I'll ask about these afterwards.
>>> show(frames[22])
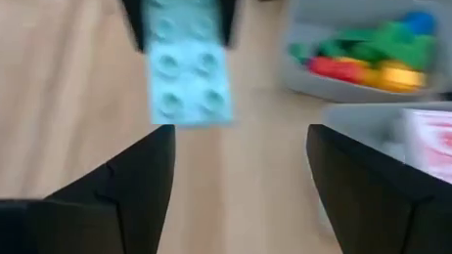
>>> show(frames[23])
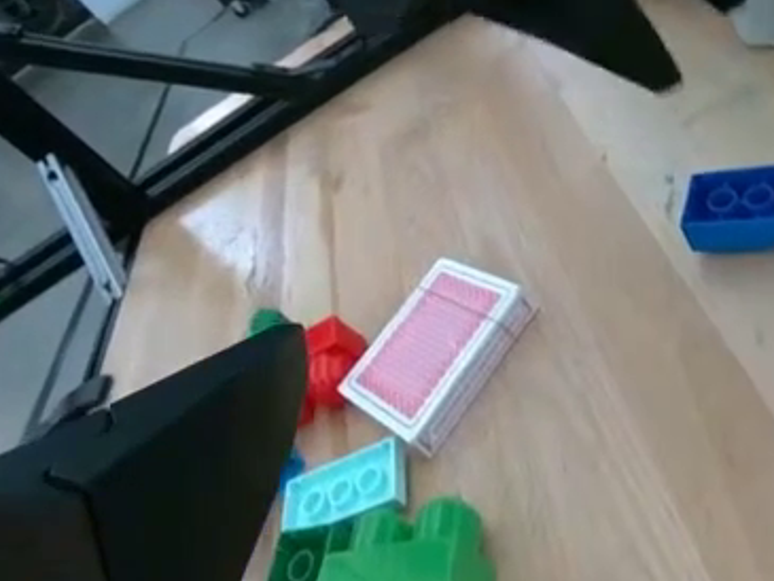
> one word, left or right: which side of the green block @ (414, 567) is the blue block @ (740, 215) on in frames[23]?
right
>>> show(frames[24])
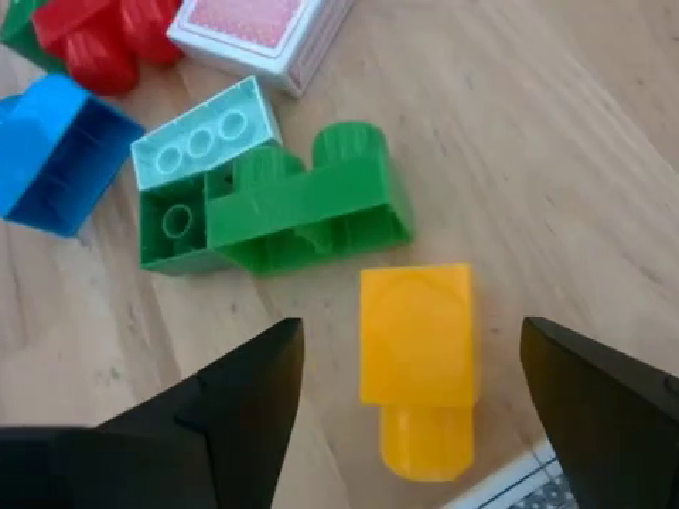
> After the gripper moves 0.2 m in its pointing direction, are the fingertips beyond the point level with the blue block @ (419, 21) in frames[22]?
No.
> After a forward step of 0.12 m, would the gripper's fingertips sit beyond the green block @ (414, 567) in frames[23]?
Yes.
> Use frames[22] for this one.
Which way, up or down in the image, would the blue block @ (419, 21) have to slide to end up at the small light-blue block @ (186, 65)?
down
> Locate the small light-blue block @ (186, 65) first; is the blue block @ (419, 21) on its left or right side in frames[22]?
right
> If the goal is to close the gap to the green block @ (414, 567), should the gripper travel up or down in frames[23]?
down
